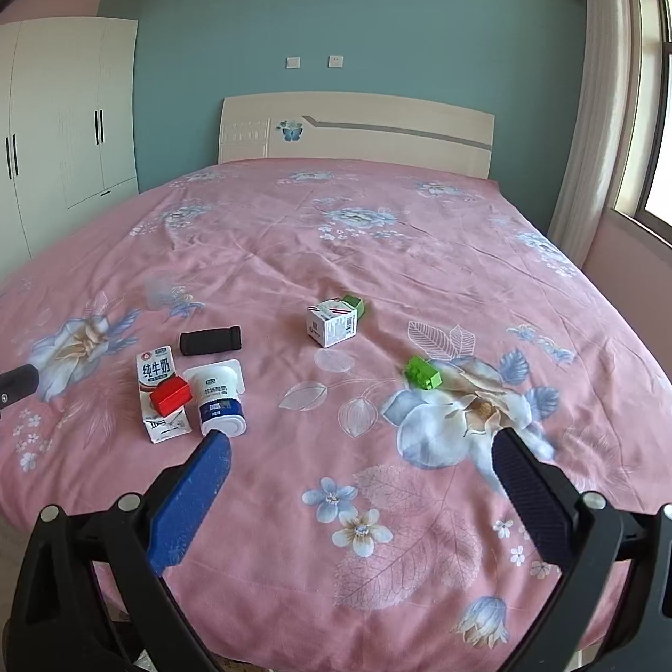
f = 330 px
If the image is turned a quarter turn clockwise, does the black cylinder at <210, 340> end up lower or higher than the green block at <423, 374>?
Higher

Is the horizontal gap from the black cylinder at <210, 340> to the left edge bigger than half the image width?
No

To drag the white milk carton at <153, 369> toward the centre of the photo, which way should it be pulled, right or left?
Right

